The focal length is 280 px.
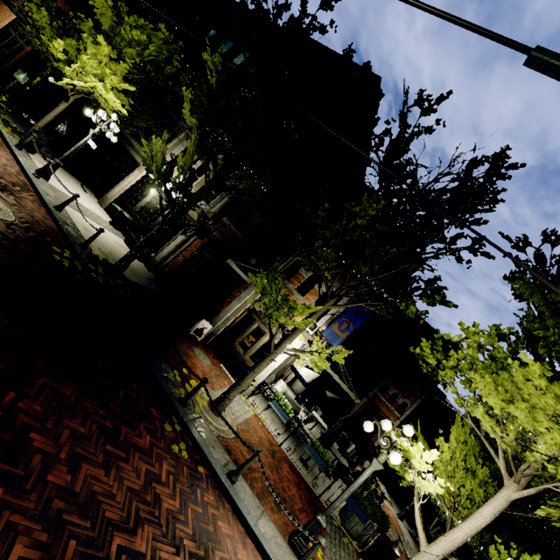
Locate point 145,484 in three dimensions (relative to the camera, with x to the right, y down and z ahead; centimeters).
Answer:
(-212, 323, 443)

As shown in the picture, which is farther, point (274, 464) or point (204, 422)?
point (274, 464)

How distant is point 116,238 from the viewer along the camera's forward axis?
41.8ft

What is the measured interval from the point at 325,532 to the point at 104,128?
15.7m

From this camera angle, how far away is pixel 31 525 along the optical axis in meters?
2.91

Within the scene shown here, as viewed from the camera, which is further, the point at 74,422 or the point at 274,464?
the point at 274,464

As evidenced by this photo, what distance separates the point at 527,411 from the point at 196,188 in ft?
46.4

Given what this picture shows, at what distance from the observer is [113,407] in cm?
507

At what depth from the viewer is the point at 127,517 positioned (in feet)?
12.5

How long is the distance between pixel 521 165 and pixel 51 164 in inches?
569

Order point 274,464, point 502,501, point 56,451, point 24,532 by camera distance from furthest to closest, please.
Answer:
point 274,464
point 502,501
point 56,451
point 24,532

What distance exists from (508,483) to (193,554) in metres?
6.18

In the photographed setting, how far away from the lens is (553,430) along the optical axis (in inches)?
192

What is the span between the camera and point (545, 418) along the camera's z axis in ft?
16.3

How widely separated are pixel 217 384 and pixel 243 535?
468cm

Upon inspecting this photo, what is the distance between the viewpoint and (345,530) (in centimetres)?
904

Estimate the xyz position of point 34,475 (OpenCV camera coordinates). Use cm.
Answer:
(-287, 228, 327)

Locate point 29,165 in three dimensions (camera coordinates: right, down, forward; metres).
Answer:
(-9.35, -4.26, 10.45)

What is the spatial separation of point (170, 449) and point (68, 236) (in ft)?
23.2

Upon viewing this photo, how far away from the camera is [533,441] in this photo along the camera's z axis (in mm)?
5504

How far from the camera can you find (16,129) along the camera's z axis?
12.4 metres

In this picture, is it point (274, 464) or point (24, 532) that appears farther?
point (274, 464)

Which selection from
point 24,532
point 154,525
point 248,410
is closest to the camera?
point 24,532
